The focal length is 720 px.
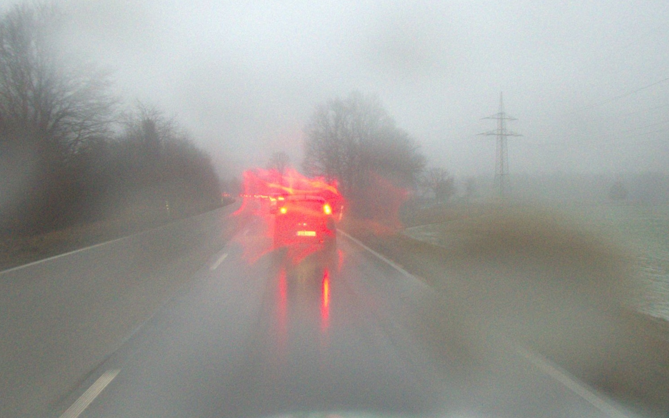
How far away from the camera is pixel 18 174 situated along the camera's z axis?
1098 inches

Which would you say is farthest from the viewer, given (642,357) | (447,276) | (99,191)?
(99,191)

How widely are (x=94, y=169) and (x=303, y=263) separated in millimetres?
25857

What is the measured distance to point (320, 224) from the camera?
1821cm

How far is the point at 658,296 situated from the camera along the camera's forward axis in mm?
31977

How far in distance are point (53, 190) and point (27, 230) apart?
3.75m

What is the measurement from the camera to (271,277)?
1808 centimetres

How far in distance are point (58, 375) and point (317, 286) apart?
12.1m

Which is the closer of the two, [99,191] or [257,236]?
[257,236]

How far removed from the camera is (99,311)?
30.0 feet

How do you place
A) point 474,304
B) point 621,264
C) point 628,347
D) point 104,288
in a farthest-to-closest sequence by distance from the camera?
1. point 621,264
2. point 104,288
3. point 474,304
4. point 628,347

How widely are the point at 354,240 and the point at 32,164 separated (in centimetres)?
1922

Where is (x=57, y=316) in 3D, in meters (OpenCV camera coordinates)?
(-3.32, 1.23, 8.57)

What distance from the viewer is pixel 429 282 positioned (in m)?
13.4

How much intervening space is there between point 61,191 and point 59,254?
15.7 meters

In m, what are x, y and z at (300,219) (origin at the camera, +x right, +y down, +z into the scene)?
(-0.85, 0.24, 18.17)

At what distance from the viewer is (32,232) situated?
2782cm

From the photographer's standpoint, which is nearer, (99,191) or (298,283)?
(298,283)

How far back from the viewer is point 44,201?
94.8ft

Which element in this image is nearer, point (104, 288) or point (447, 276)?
point (104, 288)

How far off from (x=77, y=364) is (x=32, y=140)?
29.9 meters

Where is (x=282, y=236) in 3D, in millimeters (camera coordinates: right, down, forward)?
(-1329, 670, 18208)

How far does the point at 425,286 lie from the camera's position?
12410mm
